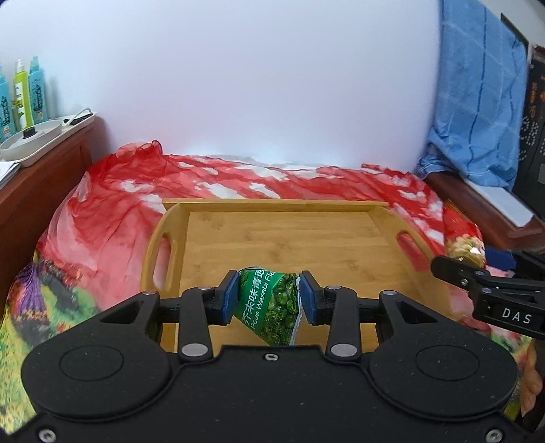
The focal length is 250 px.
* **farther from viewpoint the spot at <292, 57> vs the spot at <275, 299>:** the spot at <292, 57>
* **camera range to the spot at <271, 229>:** 35.4 centimetres
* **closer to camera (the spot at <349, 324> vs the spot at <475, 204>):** the spot at <349, 324>
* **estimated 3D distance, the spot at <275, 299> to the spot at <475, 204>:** 65.1 centimetres
